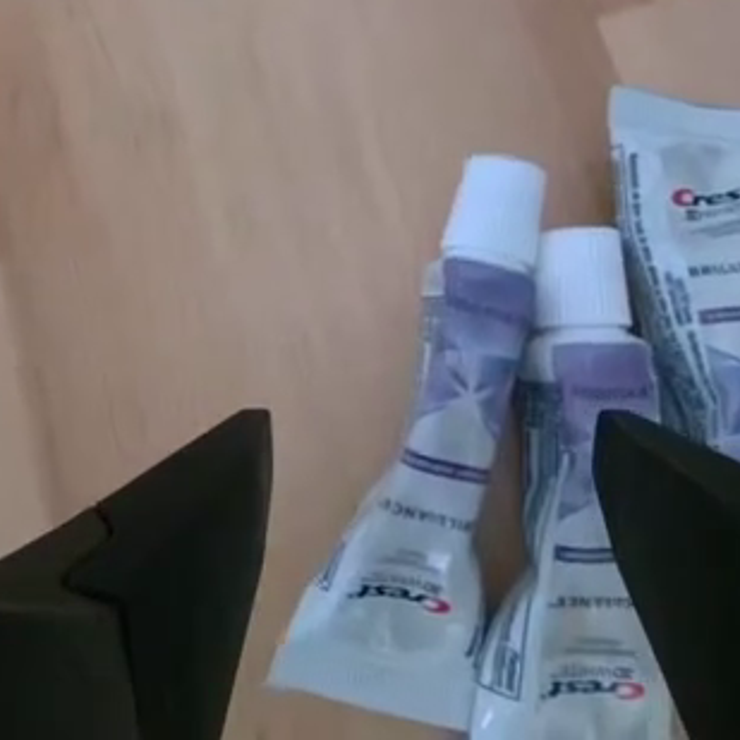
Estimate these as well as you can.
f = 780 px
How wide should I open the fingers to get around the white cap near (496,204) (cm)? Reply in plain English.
To grasp the white cap near (496,204), the gripper must open about 1.5 cm.
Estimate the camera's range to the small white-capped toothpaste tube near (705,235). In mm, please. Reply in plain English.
The small white-capped toothpaste tube near (705,235) has a depth from the camera of 138 mm.
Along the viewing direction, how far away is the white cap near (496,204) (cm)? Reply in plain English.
The camera is separated from the white cap near (496,204) by 13.7 cm.
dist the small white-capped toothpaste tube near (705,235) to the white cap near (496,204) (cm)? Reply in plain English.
The real-world distance between the small white-capped toothpaste tube near (705,235) and the white cap near (496,204) is approximately 3.8 cm.
